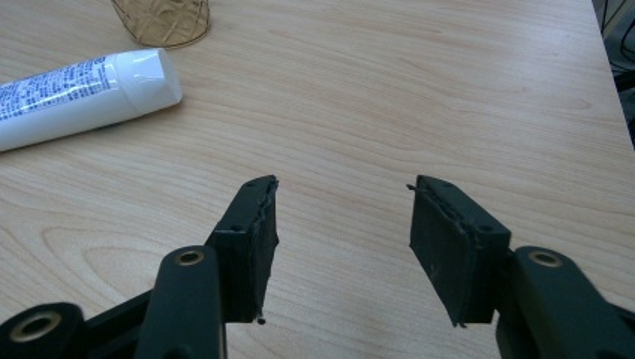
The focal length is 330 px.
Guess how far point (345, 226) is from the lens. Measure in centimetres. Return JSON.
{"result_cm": 16.9}

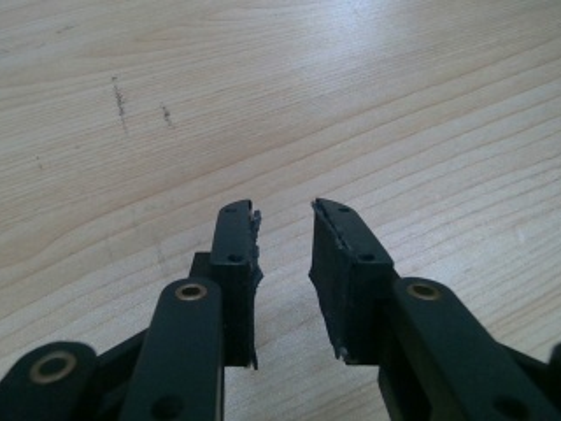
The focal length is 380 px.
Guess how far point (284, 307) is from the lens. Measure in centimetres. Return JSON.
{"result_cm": 13.8}

